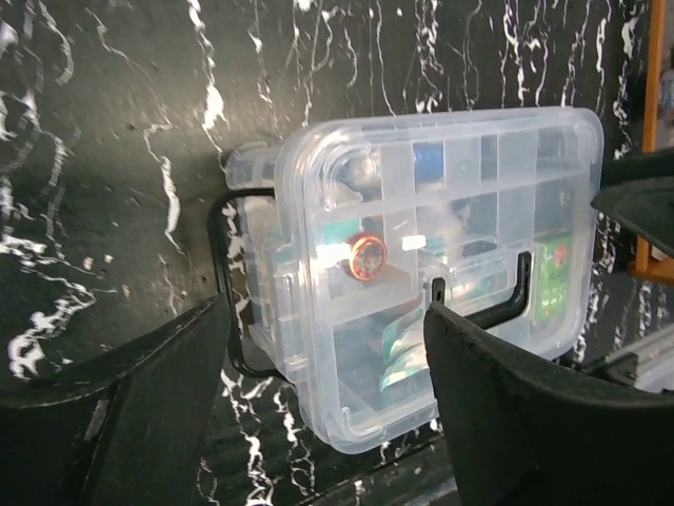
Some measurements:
[request] What is the distance between the camera and point (119, 61)?
[A] 11.4 cm
[B] 24.2 cm
[C] 51.4 cm
[reply] B
[request] How far away from the viewer does point (480, 144) sit?
[A] 21.7 cm
[B] 47.0 cm
[C] 102.0 cm
[D] 10.0 cm
[reply] A
[request] Point (611, 144) further away than point (202, 149)?
[A] No
[B] Yes
[reply] B
